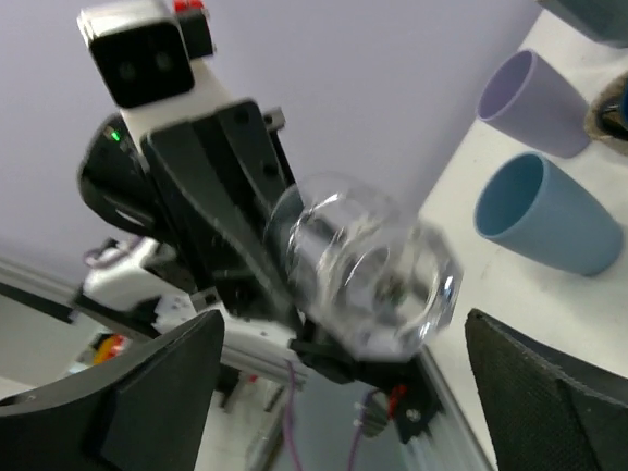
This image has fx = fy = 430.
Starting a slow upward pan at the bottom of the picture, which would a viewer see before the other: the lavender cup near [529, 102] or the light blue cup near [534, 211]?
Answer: the light blue cup
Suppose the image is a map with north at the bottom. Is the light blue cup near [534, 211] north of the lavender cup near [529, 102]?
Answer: yes
